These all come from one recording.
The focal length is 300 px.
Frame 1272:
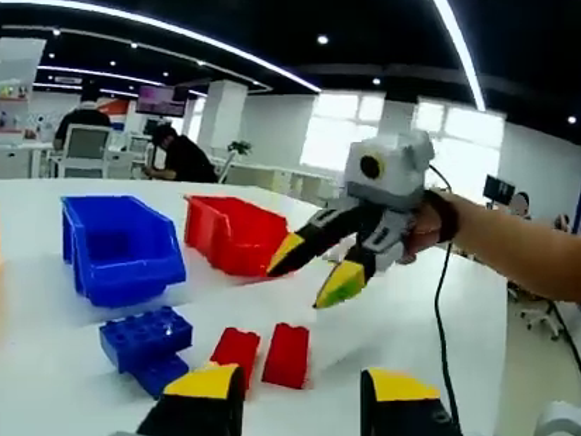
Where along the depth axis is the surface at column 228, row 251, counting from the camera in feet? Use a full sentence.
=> The surface at column 228, row 251 sits 1.3 ft from the camera.
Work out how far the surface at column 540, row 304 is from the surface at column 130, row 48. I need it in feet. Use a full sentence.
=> The distance from the surface at column 540, row 304 to the surface at column 130, row 48 is 23.7 ft.
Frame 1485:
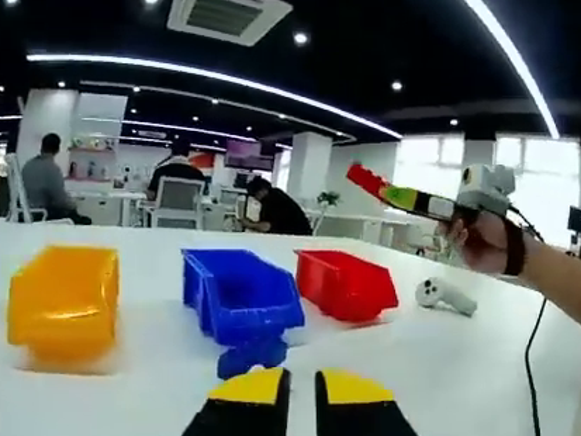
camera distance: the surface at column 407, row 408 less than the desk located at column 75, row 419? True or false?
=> False
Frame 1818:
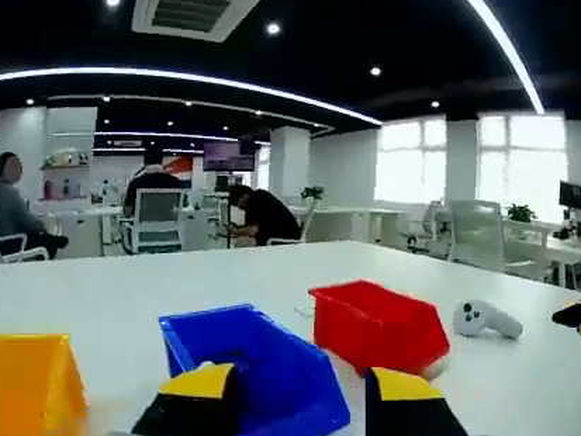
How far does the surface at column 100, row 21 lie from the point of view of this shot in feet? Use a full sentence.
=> In camera coordinates, the surface at column 100, row 21 has a depth of 6.5 ft.
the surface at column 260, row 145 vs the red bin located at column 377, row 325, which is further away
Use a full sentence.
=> Ranking the surface at column 260, row 145 and the red bin located at column 377, row 325 by depth, the farther comes out as the surface at column 260, row 145.
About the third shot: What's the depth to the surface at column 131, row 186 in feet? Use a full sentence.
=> From the lens, the surface at column 131, row 186 is about 7.5 ft away.
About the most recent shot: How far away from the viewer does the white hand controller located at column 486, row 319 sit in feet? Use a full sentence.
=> The depth of the white hand controller located at column 486, row 319 is 1.3 ft.
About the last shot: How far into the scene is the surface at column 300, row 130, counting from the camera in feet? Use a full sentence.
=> The surface at column 300, row 130 appears at a camera distance of 19.0 ft.
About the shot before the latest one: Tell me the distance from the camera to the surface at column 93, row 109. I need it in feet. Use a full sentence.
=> Seen from the camera, the surface at column 93, row 109 lies at a depth of 10.6 ft.
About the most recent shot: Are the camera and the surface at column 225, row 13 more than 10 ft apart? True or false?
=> False
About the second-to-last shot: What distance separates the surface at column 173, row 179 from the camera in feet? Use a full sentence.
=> The surface at column 173, row 179 lies at roughly 8.2 ft from the camera.
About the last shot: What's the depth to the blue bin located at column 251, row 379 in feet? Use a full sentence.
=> By my estimate, the blue bin located at column 251, row 379 is 1.0 ft from the camera.
